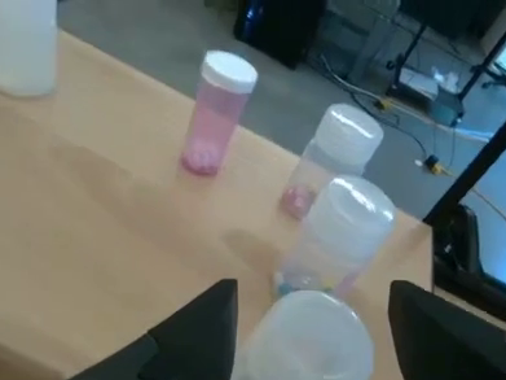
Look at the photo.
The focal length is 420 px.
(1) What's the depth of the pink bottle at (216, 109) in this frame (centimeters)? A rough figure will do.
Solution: Somewhere near 22 centimeters.
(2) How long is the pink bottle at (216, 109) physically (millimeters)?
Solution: I make the pink bottle at (216, 109) about 65 millimeters.
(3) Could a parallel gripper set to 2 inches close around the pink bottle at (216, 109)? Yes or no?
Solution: yes
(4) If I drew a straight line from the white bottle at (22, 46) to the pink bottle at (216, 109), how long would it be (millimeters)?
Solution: Roughly 103 millimeters in a straight line.
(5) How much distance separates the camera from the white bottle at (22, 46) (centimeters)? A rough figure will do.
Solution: Roughly 21 centimeters from the viewpoint.
